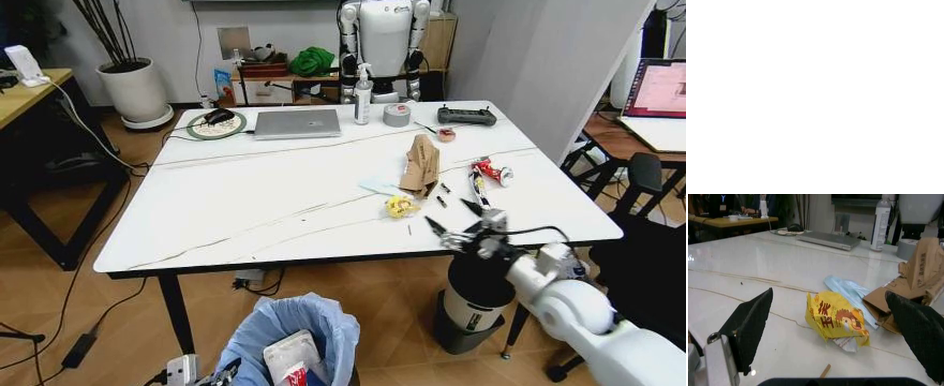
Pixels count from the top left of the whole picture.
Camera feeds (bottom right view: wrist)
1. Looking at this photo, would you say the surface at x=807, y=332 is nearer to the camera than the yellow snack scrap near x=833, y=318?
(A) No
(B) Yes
A
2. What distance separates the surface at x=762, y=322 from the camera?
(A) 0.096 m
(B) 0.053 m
A
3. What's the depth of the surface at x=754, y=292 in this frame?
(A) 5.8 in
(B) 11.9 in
B
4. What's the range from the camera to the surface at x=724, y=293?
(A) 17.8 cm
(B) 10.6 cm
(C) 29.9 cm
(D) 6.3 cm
C
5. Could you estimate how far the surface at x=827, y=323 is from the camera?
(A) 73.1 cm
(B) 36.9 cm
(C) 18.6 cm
C
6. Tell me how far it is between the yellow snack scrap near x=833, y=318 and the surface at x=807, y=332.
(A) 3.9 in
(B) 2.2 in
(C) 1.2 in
B
